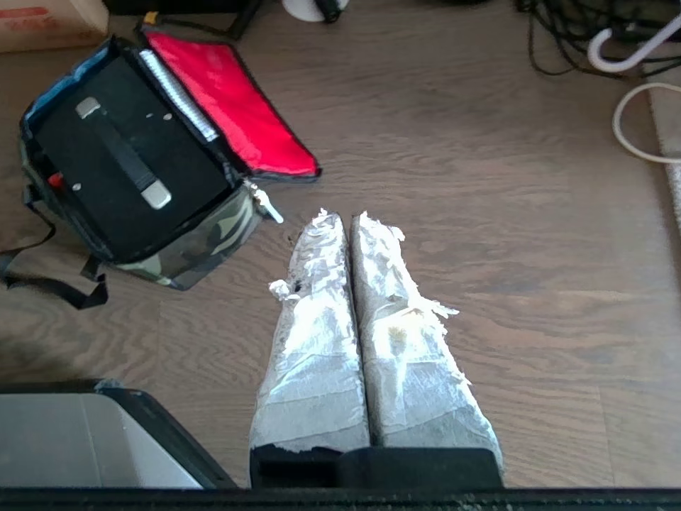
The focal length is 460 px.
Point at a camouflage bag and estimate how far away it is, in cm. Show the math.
Position in the image: (199, 82)
Edge pixels: (56, 83), (201, 278)
Span in pixels = √((201 - 56)² + (278 - 83)²) = 243 px
Actual span ≈ 33.1 cm
Depth = focal length · actual span / span in pixels = 460 · 33.1 / 243 = 62.7 cm
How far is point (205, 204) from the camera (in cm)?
56.5
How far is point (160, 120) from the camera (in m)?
0.594
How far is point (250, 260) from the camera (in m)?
0.690
